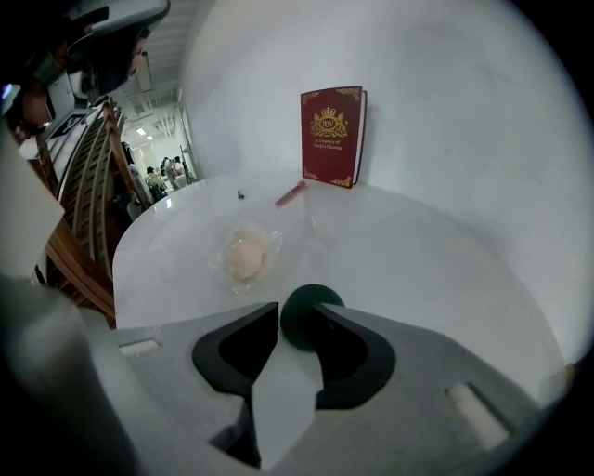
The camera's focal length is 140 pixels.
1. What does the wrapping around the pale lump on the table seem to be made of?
It seems to be made of clear plastic.
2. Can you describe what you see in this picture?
My gripper is over a white table with a dark green round object at its jaws, a pale item in a clear wrapper and a reddish pen-like object further off, and a dark red book with gold decoration standing against a white wall.
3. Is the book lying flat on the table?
No, the book is standing upright near the wall.
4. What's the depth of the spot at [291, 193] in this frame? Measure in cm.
29.7 centimeters
